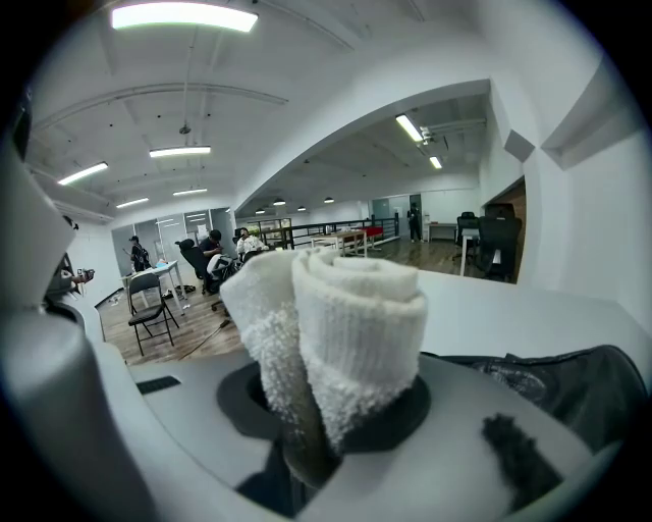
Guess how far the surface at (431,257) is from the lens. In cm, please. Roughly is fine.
It's 332 centimetres away.
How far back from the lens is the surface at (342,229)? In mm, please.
Its depth is about 3917 millimetres.
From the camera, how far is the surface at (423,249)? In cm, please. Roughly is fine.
Roughly 419 centimetres.
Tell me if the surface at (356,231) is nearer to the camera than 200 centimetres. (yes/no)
no
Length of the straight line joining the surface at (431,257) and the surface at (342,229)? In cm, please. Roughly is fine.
233 centimetres or so.
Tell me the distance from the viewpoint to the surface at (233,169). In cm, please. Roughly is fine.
Maybe 495 centimetres.
